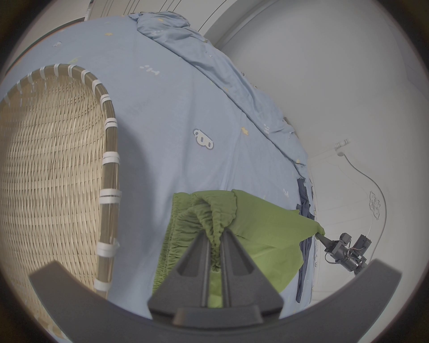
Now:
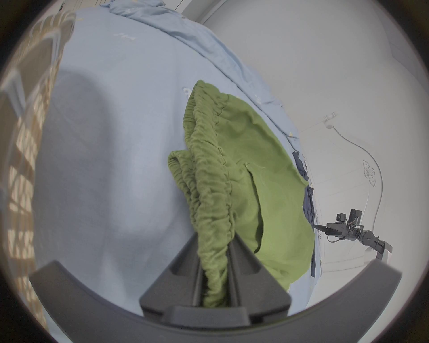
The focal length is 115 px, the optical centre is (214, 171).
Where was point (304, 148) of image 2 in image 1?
[313, 173]
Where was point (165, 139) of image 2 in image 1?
[175, 177]
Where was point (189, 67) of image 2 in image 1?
[202, 106]
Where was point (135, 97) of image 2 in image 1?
[157, 143]
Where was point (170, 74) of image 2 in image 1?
[185, 117]
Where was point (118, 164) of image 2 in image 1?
[145, 192]
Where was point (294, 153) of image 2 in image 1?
[299, 180]
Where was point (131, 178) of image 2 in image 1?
[152, 202]
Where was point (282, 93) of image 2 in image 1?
[297, 116]
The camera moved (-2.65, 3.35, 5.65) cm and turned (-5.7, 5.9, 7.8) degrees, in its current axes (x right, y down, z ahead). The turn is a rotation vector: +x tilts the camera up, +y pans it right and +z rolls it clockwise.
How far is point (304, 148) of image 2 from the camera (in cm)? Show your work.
In image 1: (313, 173)
Lens distortion: too large to triangulate
Depth by eye ~ 100.2 cm
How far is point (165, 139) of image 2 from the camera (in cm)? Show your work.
In image 1: (175, 177)
Lens distortion: small
Without the rotation = (175, 177) rotated by (5.7, -5.9, -7.8) degrees = (162, 172)
Disparity in y = 172 - 139 = 33 px
Pixels from centre = 172 - 171 = 1 px
Depth = (focal length * move down - pixels from centre * move ahead) / disparity = (115 * 3.35 - 1 * 5.65) / 33 = (385.25 - 5.65) / 33 = 379.6 / 33 = 11.5 cm
